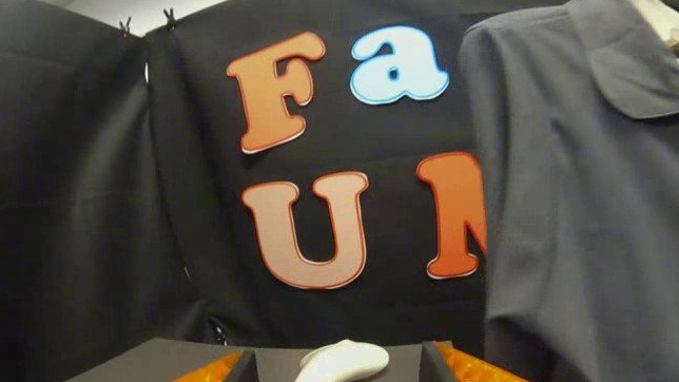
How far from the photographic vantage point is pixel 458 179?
736 millimetres

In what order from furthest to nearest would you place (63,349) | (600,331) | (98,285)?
(98,285)
(63,349)
(600,331)

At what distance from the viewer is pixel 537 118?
19.4cm

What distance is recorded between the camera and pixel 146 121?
89.4 cm

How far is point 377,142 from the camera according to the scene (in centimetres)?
80.0

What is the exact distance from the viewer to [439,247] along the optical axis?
0.751 metres

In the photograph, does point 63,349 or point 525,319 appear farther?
point 63,349

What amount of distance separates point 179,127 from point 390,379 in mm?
906

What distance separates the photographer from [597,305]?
0.460ft

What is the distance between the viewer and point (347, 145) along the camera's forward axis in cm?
81.8

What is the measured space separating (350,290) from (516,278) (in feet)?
2.190

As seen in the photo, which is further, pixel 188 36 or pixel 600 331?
pixel 188 36

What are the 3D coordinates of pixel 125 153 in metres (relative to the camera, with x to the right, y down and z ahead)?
(-0.570, -0.125, 0.797)

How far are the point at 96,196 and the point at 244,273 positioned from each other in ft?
1.552

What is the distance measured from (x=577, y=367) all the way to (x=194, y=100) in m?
1.062

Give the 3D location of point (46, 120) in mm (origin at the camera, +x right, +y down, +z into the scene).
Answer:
(-651, -197, 551)

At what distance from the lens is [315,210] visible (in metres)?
0.834

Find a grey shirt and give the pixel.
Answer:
[634, 221]
